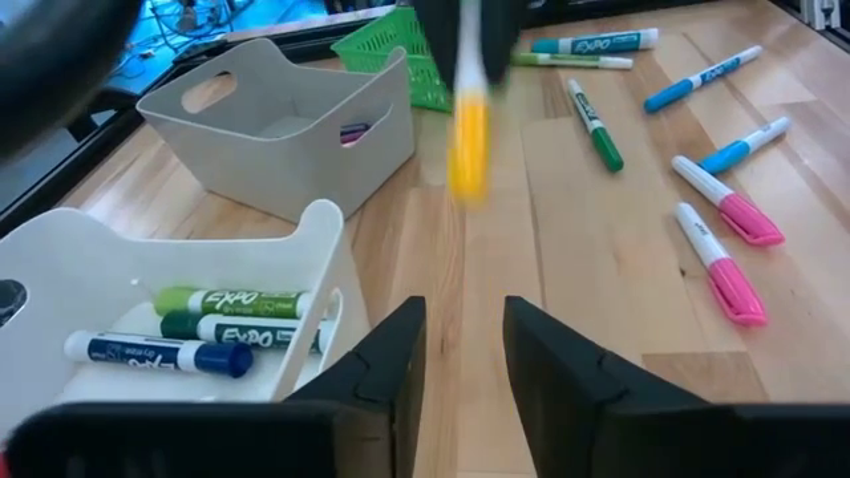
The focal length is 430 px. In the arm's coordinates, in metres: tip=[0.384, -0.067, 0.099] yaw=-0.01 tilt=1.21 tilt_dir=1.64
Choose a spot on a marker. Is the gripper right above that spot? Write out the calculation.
Marker: pixel (731, 286)
Spot straight below the gripper: below the picture
Error right in the picture ≈ 0.122 m
Error up in the picture ≈ 0.075 m
Picture right, in the arm's axes = (cos(yaw), sin(yaw)) = (cos(-0.01), sin(-0.01)) = (1.000, -0.010)
Picture up, in the arm's axes = (-sin(yaw), cos(yaw)) = (0.010, 1.000)
Move = error right × picture right + error up × picture up = 0.122 × (1.000, -0.010) + 0.075 × (0.010, 1.000) = (0.123, 0.074) m
Target = tip + move = (0.384, -0.067) + (0.123, 0.074) = (0.507, 0.007) m
Length of the move = √(0.123² + 0.074²) = 0.144 m
Lined up (within 0.02 m)? 0.144 ≥ 0.02, so no
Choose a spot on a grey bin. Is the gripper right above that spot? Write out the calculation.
Grey bin: pixel (258, 146)
Spot straight below the gripper: below the picture
Error right in the picture ≈ -0.121 m
Error up in the picture ≈ 0.166 m
Picture right, in the arm's axes = (cos(yaw), sin(yaw)) = (cos(-0.01), sin(-0.01)) = (1.000, -0.010)
Picture up, in the arm's axes = (-sin(yaw), cos(yaw)) = (0.010, 1.000)
Move = error right × picture right + error up × picture up = -0.121 × (1.000, -0.010) + 0.166 × (0.010, 1.000) = (-0.119, 0.167) m
Target = tip + move = (0.384, -0.067) + (-0.119, 0.167) = (0.265, 0.100) m
Length of the move = √((-0.119)² + 0.167²) = 0.205 m
Lined up (within 0.02 m)? 0.205 ≥ 0.02, so no
